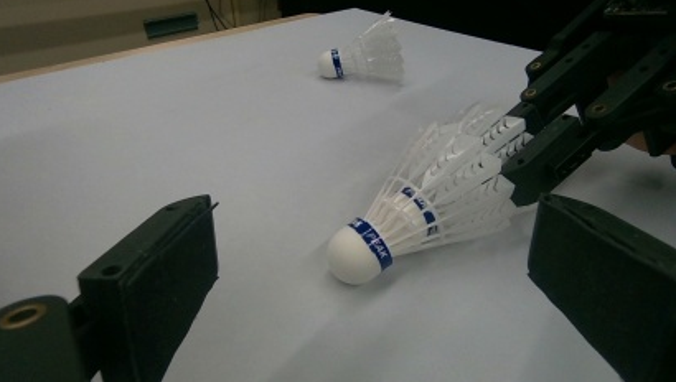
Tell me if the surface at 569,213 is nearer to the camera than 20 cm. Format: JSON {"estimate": true}
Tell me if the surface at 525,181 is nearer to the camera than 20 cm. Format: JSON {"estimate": true}
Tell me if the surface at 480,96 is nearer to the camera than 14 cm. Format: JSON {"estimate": false}
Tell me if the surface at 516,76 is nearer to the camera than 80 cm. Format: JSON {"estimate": true}
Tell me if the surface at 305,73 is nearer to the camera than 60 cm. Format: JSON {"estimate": true}
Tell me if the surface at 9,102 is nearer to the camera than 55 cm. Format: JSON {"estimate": true}
